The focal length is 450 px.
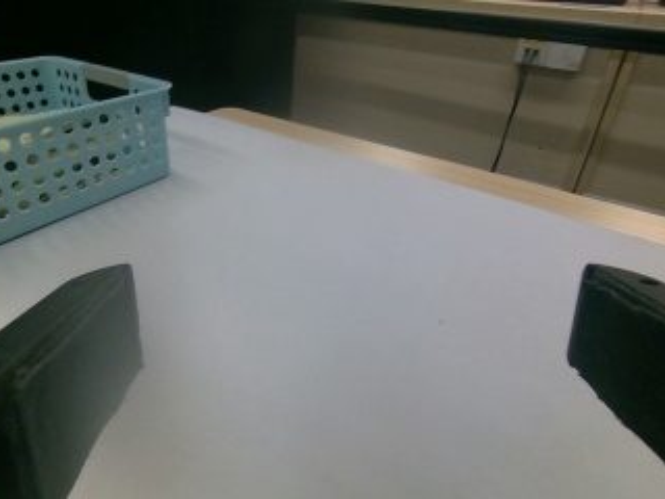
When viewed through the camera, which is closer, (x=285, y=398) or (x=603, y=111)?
(x=285, y=398)

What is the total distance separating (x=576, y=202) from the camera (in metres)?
0.458

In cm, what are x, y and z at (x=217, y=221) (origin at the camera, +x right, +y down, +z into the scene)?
(-9.2, -2.2, 35.6)

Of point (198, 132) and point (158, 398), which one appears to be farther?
point (198, 132)

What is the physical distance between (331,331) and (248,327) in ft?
0.158

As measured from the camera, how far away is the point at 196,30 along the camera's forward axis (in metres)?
1.016

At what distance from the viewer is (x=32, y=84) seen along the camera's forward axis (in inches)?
18.34

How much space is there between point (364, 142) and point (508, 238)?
26.8cm

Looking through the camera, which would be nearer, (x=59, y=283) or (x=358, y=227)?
(x=59, y=283)

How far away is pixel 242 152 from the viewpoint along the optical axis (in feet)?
1.558

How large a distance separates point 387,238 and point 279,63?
1.102m

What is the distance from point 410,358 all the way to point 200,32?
102.3cm

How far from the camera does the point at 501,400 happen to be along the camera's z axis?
228 mm

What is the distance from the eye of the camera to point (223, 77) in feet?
3.742

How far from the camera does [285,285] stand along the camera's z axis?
294 mm

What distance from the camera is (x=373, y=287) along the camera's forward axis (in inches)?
11.66

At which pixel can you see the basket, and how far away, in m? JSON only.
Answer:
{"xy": [7, 156], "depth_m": 0.296}

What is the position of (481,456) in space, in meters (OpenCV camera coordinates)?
(0.065, 0.091, 0.202)
